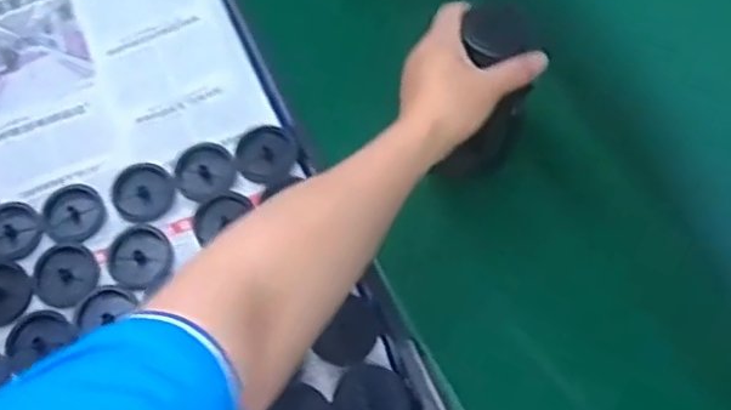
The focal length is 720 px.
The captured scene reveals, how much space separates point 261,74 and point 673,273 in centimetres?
42.9

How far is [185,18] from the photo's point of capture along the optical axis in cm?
68.2

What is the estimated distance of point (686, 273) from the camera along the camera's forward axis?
73.2cm

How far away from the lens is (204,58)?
0.664 metres

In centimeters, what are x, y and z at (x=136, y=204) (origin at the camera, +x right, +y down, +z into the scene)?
(-19.4, 0.0, 58.7)

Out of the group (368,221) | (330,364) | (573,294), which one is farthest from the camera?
(573,294)

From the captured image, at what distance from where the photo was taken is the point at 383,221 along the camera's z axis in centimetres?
44.9

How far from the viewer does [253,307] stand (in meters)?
0.346

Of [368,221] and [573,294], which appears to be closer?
[368,221]

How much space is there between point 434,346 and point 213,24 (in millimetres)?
388

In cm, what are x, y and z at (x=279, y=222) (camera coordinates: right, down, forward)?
(-4.7, 0.9, 38.2)

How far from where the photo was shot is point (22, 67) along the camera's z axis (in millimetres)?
652

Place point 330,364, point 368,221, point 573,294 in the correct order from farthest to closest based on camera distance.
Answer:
1. point 573,294
2. point 330,364
3. point 368,221

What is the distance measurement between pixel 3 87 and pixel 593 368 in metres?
0.632

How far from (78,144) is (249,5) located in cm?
164.6

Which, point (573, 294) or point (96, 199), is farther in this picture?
point (573, 294)

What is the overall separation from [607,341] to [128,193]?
0.479 meters

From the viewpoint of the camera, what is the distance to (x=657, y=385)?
0.734m

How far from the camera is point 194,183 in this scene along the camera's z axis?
1.980 feet

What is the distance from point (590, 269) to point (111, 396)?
0.590 metres

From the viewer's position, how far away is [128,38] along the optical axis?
0.671 meters

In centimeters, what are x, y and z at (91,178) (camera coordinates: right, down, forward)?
(-24.3, -2.3, 60.8)
